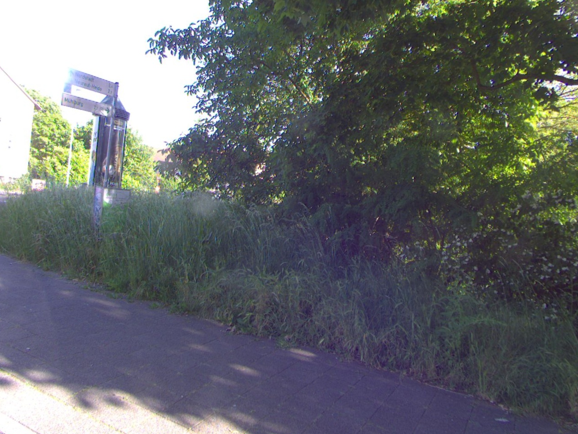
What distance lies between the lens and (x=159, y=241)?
252 inches

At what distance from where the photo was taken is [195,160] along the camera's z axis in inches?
407

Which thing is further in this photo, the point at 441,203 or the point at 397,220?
the point at 397,220

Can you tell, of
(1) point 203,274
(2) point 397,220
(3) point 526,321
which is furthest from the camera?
(2) point 397,220

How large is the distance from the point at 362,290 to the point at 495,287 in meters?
2.45

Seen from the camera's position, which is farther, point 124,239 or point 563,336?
point 124,239

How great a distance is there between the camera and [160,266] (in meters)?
6.21

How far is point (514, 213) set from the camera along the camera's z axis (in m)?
8.40

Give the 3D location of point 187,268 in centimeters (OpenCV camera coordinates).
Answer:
(-136, 65, 595)

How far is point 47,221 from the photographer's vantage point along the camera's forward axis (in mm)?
7256

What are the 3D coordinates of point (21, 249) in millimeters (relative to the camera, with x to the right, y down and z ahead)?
(-4479, 517, 7259)

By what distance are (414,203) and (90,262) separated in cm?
499

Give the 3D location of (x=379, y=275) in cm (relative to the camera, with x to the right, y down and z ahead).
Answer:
(135, 85, 695)

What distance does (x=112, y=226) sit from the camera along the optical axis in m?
7.53

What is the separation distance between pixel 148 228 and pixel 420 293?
4013mm

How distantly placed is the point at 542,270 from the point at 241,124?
6.15m

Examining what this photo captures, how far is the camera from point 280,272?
20.8 feet

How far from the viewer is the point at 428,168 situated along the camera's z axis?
23.0 feet

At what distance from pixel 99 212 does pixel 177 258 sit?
1.93 m

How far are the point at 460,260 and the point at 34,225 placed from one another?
6878mm

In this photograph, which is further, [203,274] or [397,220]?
[397,220]

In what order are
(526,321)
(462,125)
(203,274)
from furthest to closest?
(462,125)
(203,274)
(526,321)

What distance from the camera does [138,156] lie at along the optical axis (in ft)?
145
